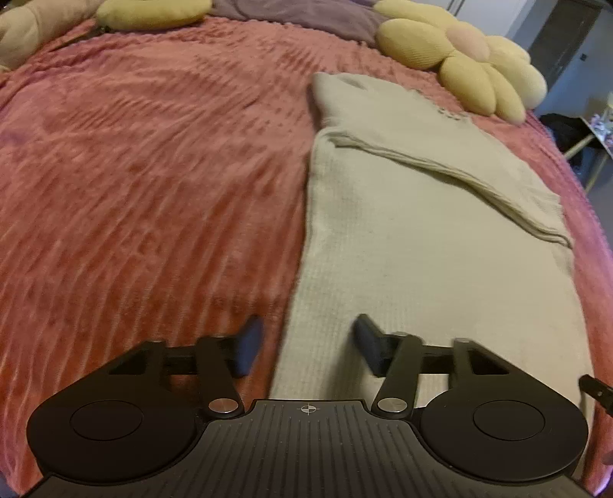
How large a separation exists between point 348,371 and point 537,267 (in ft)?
0.87

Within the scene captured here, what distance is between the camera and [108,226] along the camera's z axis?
15.5 cm

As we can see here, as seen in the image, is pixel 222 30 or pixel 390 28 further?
pixel 390 28

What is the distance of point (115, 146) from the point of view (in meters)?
0.19

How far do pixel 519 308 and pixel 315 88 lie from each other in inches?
12.82

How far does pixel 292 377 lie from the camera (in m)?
0.13

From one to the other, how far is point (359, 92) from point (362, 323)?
291 millimetres

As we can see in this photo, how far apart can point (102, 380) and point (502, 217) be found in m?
0.37

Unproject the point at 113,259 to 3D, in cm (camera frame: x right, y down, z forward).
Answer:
(-11.8, 0.4, 14.7)

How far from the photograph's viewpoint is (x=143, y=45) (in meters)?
0.32

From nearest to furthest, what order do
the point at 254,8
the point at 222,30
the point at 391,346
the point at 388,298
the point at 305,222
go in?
the point at 391,346 → the point at 388,298 → the point at 305,222 → the point at 222,30 → the point at 254,8

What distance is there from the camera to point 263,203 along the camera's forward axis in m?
0.20

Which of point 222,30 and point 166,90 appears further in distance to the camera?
point 222,30

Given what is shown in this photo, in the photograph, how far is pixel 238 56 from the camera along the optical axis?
12.74 inches

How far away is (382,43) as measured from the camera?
51.1cm

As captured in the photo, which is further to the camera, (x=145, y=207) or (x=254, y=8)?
(x=254, y=8)

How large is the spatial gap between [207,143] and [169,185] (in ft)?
0.19

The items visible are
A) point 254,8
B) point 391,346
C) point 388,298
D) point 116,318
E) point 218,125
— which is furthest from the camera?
point 254,8

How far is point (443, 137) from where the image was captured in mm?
322

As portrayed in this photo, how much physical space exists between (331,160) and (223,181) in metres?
0.09

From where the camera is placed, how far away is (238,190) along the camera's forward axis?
0.652 ft

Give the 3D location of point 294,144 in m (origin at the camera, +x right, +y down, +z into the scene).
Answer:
(-0.011, -0.098, 0.248)

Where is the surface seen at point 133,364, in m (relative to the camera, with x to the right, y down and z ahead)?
(-0.058, 0.037, 0.078)
